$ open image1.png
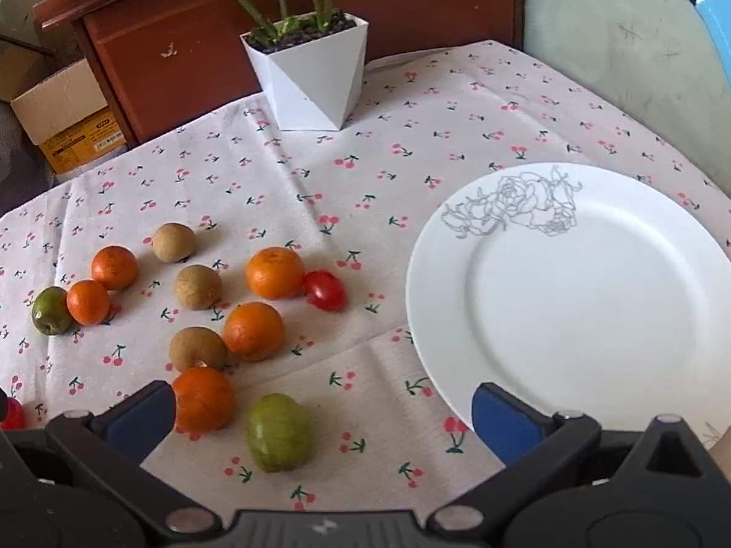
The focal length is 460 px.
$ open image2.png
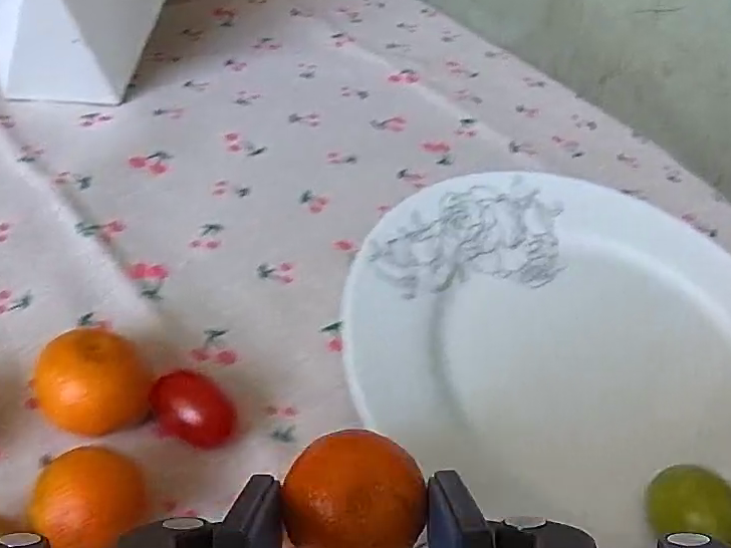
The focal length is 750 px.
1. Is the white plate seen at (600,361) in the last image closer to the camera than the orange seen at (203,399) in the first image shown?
No.
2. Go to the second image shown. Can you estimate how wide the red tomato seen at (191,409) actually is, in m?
0.03 meters.
